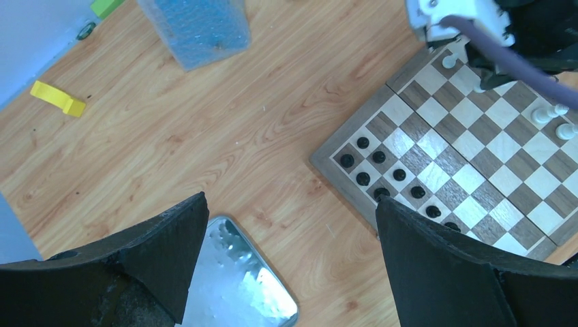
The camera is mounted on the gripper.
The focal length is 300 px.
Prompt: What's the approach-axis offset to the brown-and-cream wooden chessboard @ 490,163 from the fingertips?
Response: About 6.0 in.

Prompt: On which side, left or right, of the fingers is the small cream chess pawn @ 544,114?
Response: Confirmed: right.

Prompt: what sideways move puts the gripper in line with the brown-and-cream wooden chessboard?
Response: My estimate is 9.7 in right.

